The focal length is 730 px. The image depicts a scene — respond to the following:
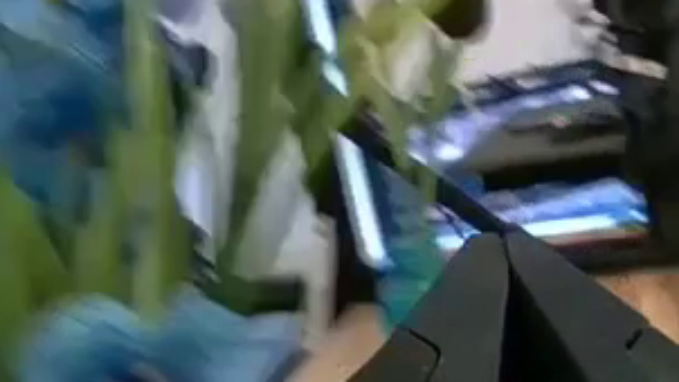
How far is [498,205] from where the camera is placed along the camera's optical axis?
117.0cm

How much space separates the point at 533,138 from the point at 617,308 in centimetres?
120.7

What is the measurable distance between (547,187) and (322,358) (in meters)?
0.573

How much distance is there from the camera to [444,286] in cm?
8.4

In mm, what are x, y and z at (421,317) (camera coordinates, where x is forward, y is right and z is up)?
(76, 9, -13)

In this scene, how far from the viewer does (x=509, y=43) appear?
10.599 ft

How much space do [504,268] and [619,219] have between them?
794 mm

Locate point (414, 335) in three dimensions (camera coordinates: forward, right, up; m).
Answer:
(0.072, 0.008, -0.014)

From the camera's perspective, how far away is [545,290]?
0.082 meters

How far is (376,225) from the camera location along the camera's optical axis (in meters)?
0.870

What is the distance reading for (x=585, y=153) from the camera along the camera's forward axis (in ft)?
3.605

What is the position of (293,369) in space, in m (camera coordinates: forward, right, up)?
(0.725, -0.041, -0.170)

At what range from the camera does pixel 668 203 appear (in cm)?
70.5

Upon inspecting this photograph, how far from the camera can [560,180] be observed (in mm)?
1135

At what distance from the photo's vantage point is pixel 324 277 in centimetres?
81.5
